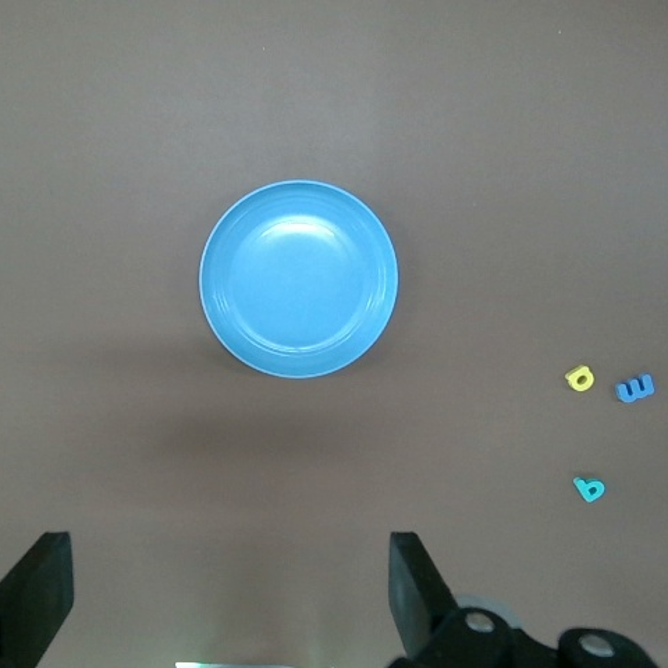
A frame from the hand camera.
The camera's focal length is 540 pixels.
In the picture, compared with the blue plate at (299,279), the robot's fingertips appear lower.
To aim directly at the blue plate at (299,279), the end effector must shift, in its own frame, up.
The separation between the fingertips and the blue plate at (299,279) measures 411 mm.
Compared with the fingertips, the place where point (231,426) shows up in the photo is higher.
